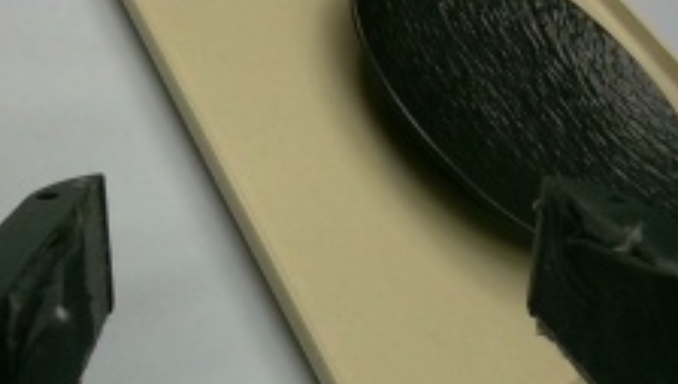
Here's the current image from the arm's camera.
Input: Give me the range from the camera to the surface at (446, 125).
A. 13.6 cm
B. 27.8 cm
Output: B.
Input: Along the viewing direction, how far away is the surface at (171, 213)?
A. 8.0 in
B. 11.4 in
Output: A.
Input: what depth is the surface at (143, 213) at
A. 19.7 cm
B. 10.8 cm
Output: A.
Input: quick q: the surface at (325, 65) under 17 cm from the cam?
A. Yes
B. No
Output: B.
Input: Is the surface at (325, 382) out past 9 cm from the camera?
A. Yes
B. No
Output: A.
